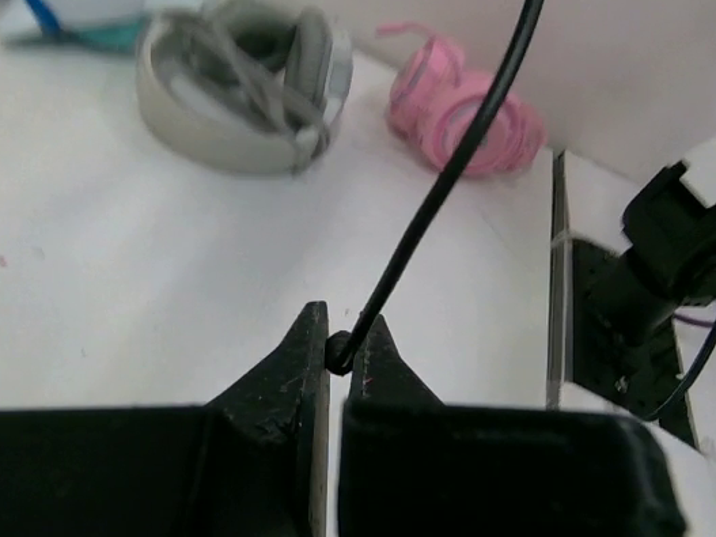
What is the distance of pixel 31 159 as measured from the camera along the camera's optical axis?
0.38m

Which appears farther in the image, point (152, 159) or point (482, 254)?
point (482, 254)

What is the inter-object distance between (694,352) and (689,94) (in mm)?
312

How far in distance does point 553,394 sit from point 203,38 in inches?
16.25

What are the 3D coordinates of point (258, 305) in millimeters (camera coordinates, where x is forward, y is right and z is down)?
(366, -68, 25)

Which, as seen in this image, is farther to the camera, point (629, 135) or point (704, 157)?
point (629, 135)

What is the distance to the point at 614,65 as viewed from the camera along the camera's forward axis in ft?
2.03

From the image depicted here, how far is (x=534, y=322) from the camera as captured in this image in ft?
1.49

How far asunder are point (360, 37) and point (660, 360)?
0.52 meters

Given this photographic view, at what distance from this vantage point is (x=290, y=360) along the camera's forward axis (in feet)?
0.34

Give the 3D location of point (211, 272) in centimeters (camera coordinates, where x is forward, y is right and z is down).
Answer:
(37.0, -10.1, 0.3)

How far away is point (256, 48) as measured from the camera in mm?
509

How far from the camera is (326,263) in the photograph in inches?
16.33

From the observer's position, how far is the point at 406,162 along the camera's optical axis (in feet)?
1.81

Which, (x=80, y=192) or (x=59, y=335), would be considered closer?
(x=59, y=335)

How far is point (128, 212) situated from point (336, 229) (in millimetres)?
159

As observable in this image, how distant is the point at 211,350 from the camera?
33.0cm
